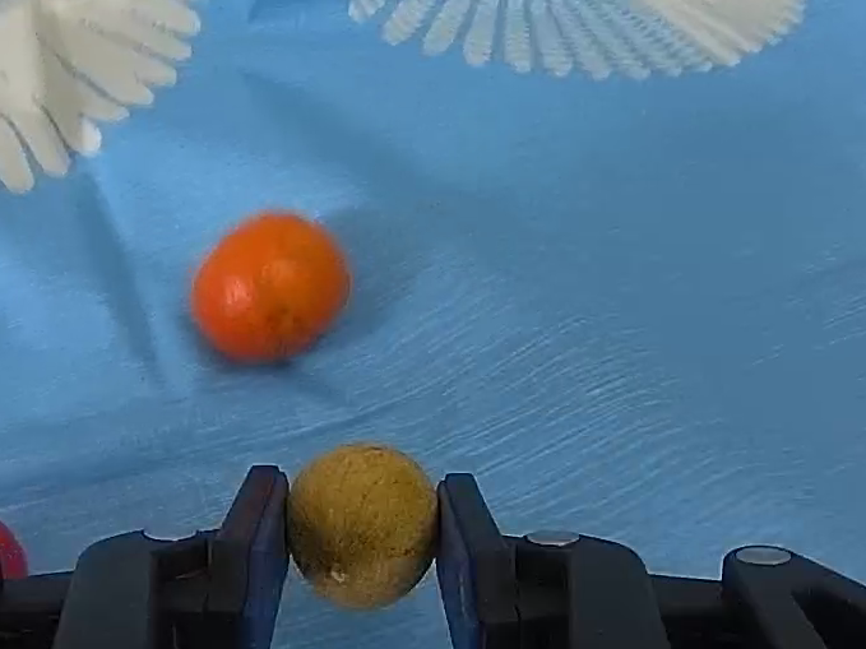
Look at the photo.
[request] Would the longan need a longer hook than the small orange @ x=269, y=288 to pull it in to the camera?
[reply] no
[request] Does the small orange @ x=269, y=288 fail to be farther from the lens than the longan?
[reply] no
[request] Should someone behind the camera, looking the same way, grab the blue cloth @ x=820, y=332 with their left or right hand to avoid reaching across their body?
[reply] right
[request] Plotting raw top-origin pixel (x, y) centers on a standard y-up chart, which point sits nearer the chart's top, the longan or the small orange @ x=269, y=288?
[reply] the longan
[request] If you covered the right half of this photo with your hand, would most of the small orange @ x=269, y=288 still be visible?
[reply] yes
